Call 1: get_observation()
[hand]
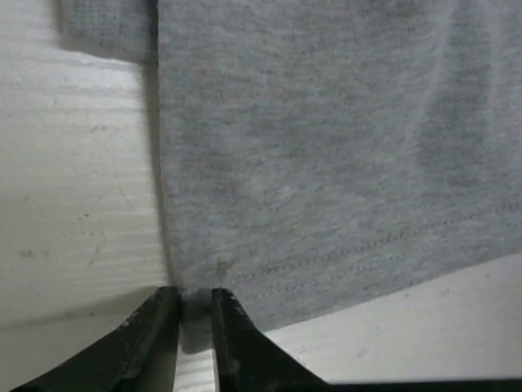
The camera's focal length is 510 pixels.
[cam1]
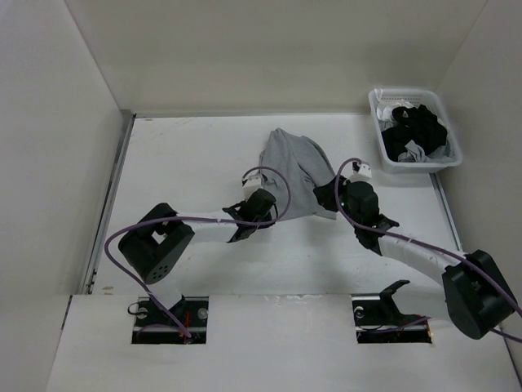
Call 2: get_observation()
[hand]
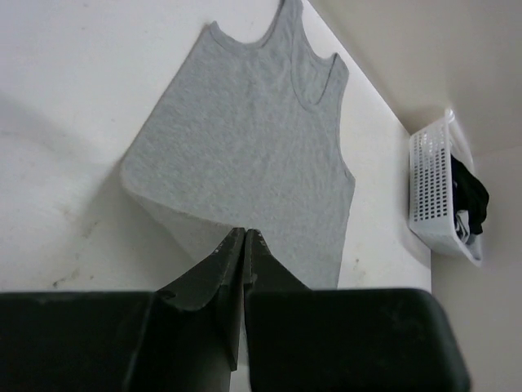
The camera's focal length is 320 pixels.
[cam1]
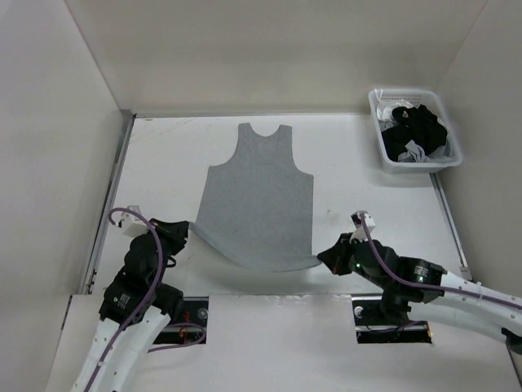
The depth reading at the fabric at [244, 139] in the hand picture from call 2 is 41.5 centimeters.
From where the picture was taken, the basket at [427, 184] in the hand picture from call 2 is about 74.7 centimeters away.
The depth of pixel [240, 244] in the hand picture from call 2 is 11.8 centimeters.
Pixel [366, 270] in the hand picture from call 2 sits 58.7 centimeters from the camera.
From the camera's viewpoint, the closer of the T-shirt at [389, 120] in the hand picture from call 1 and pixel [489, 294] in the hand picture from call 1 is the T-shirt at [389, 120] in the hand picture from call 1.
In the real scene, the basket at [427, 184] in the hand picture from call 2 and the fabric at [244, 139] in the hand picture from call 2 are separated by 53.8 centimeters, point to point.
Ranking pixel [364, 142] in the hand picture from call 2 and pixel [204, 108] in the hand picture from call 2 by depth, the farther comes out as pixel [364, 142] in the hand picture from call 2.
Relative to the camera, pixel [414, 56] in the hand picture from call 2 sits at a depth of 68.3 centimeters.
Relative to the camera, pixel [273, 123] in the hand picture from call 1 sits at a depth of 15.5 centimeters.
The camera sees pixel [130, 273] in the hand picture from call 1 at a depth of 14.3 centimeters.
